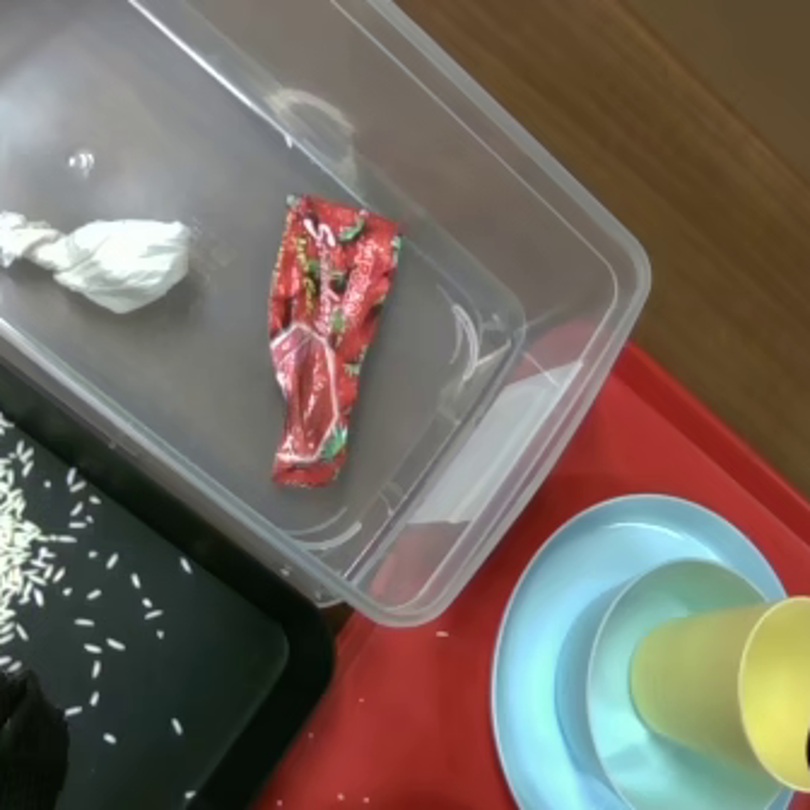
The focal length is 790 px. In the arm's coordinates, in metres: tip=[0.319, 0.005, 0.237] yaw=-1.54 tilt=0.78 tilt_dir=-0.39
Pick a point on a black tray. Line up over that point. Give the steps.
Black tray: pixel (235, 671)
Spot straight below the gripper: (206, 652)
Offset right in the image: about 0.012 m
Offset up in the image: about -0.007 m
Image right, in the arm's axes = (cos(yaw), sin(yaw)) = (cos(-1.54), sin(-1.54)) = (0.031, -1.000)
Image up, in the arm's axes = (-sin(yaw), cos(yaw)) = (1.000, 0.031)
Move = offset right * image right + offset up * image up = 0.012 * (0.031, -1.000) + (-0.007) * (1.000, 0.031) = (-0.007, -0.012) m
Target = tip + move = (0.319, 0.005) + (-0.007, -0.012) = (0.312, -0.007) m
Length of the move = sqrt((-0.007)^2 + (-0.012)^2) = 0.014 m
Lined up already (within 0.02 m)? 0.014 < 0.02, so yes
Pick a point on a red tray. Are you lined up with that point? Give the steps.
Red tray: pixel (384, 794)
Spot straight below the gripper: (206, 652)
Offset right in the image: about 0.078 m
Offset up in the image: about -0.058 m
Image right, in the arm's axes = (cos(yaw), sin(yaw)) = (cos(-1.54), sin(-1.54)) = (0.031, -1.000)
Image up, in the arm's axes = (-sin(yaw), cos(yaw)) = (1.000, 0.031)
Move = offset right * image right + offset up * image up = 0.078 * (0.031, -1.000) + (-0.058) * (1.000, 0.031) = (-0.056, -0.080) m
Target = tip + move = (0.319, 0.005) + (-0.056, -0.080) = (0.263, -0.075) m
Length of the move = sqrt((-0.056)^2 + (-0.080)^2) = 0.098 m
Lined up (within 0.02 m)? 0.098 >= 0.02, so no
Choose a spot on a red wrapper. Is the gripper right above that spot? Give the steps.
Red wrapper: pixel (336, 261)
Spot straight below the gripper: (206, 652)
Offset right in the image: about 0.042 m
Offset up in the image: about 0.173 m
Image right, in the arm's axes = (cos(yaw), sin(yaw)) = (cos(-1.54), sin(-1.54)) = (0.031, -1.000)
Image up, in the arm's axes = (-sin(yaw), cos(yaw)) = (1.000, 0.031)
Move = offset right * image right + offset up * image up = 0.042 * (0.031, -1.000) + 0.173 * (1.000, 0.031) = (0.174, -0.037) m
Target = tip + move = (0.319, 0.005) + (0.174, -0.037) = (0.493, -0.032) m
Length of the move = sqrt(0.174^2 + (-0.037)^2) = 0.178 m
Lined up (within 0.02 m)? 0.178 >= 0.02, so no
